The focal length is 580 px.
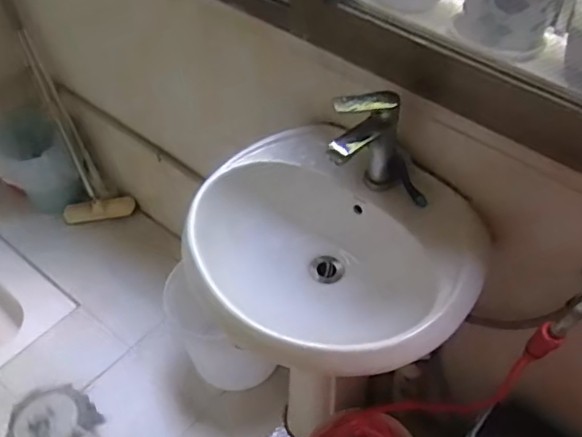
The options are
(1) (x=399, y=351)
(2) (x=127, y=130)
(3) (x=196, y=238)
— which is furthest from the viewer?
(2) (x=127, y=130)

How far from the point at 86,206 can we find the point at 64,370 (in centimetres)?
53.8

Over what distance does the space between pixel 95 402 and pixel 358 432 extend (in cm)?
70.6

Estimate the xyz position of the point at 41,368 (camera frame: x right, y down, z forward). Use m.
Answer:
(-0.670, 0.409, 1.549)

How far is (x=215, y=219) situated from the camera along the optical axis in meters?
0.895

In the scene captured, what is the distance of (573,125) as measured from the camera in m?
0.735

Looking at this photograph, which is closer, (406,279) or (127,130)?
(406,279)

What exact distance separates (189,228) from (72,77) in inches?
37.00

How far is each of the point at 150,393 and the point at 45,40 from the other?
3.181ft

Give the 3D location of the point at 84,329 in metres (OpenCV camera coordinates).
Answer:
(-0.572, 0.313, 1.608)

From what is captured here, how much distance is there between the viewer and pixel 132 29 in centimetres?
135.6

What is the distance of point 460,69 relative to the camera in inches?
31.05

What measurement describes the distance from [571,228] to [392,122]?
0.299 meters

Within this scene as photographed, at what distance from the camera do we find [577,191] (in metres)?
0.779

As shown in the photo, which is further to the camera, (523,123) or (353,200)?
(353,200)

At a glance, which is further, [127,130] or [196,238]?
[127,130]

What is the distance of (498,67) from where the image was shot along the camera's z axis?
2.517ft

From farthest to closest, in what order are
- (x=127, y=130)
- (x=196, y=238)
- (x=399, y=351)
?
(x=127, y=130), (x=196, y=238), (x=399, y=351)

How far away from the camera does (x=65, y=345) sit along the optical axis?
1580mm

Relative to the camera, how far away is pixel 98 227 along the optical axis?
6.198ft

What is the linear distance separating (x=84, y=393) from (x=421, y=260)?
101.2cm

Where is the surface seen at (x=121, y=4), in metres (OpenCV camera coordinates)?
(-0.370, -0.462, 1.328)

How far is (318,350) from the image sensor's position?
2.526ft
